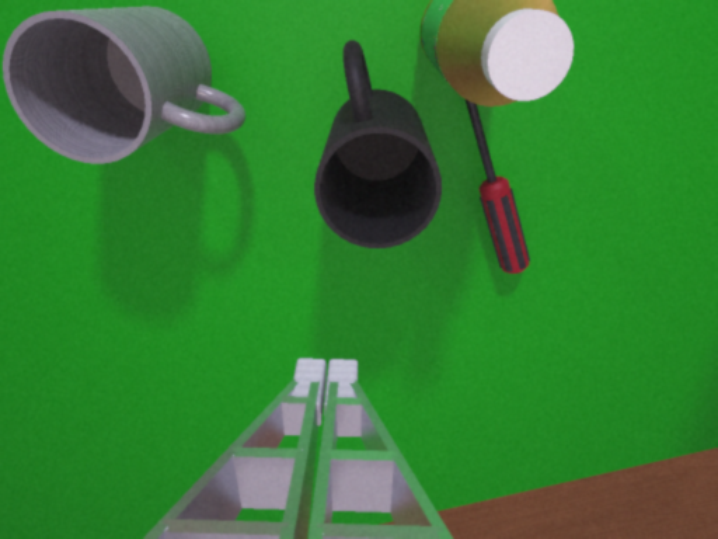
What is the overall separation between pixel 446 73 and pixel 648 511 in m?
2.101

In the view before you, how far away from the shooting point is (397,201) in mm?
320

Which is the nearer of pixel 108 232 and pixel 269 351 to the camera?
pixel 108 232

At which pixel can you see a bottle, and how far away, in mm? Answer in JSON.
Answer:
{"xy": [509, 48], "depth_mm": 176}

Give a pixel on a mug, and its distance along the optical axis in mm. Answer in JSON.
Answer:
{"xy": [376, 169], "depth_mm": 362}

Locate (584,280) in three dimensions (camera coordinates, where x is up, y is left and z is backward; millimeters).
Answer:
(-9, -186, -407)

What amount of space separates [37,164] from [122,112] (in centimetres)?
10.0

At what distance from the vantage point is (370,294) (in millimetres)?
419

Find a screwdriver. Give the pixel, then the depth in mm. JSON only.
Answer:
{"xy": [499, 207], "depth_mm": 354}

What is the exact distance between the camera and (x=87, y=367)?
0.467m

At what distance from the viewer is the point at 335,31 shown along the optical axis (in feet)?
1.057

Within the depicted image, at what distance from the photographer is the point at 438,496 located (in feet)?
1.785

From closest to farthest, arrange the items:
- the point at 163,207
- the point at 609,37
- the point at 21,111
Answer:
the point at 21,111
the point at 609,37
the point at 163,207

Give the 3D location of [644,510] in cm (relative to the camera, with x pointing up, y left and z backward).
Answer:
(-87.2, -103.5, -178.7)

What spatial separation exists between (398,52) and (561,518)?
1.974 m

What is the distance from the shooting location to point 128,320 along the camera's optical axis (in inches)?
17.31

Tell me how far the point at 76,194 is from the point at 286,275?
17.4 cm

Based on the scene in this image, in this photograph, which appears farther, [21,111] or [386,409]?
[386,409]

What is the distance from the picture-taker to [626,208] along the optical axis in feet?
1.233

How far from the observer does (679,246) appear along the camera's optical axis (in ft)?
1.279
